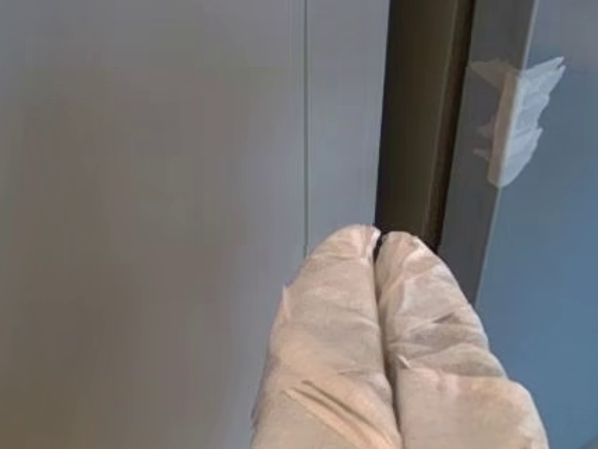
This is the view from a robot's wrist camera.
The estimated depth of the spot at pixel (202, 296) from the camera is 63.7 cm.
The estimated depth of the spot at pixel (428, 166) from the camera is 67.9 cm.
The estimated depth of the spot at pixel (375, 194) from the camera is 75.1 cm.
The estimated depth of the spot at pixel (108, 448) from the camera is 67.2 cm.
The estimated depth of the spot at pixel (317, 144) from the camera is 62.1 cm.
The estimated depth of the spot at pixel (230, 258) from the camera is 63.2 cm.
